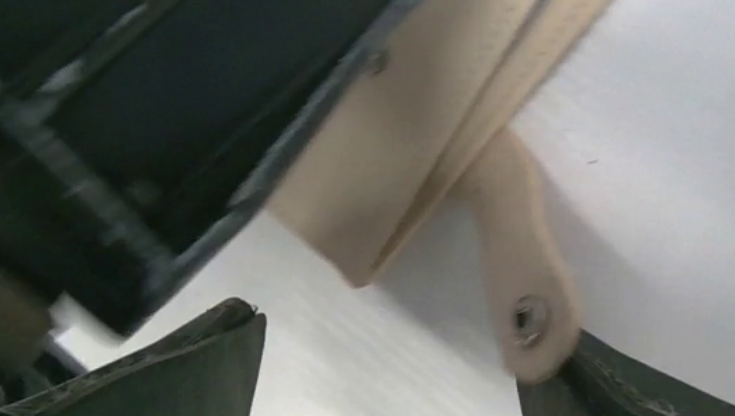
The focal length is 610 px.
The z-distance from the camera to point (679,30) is 5 inches.
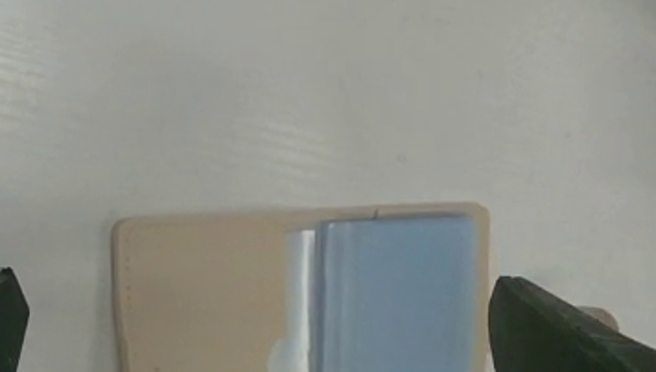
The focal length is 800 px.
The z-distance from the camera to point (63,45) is 9 inches.
